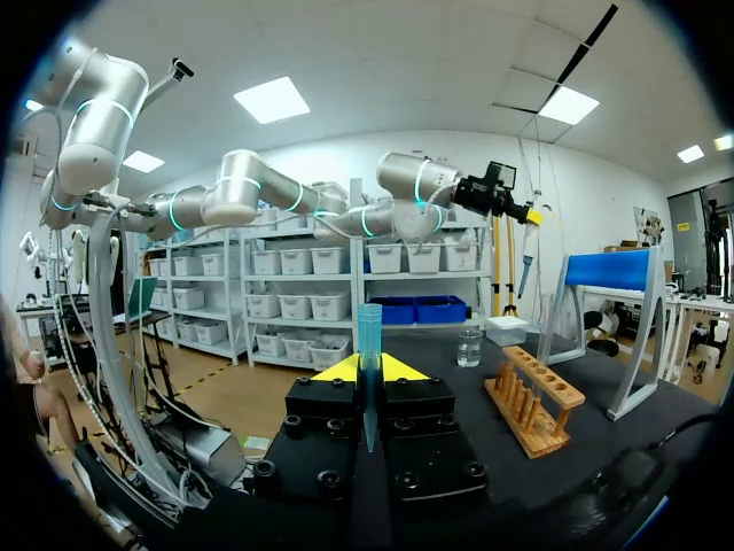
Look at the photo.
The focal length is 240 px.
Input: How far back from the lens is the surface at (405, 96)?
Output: 6.4 feet
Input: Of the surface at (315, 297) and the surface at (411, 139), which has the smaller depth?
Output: the surface at (315, 297)
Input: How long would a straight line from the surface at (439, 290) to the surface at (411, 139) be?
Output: 5.8 feet
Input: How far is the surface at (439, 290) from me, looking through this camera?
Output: 8.2 feet
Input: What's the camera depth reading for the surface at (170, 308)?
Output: 7.6 feet
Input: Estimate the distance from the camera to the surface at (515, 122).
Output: 6.8 feet
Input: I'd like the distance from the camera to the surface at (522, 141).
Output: 7.8 feet
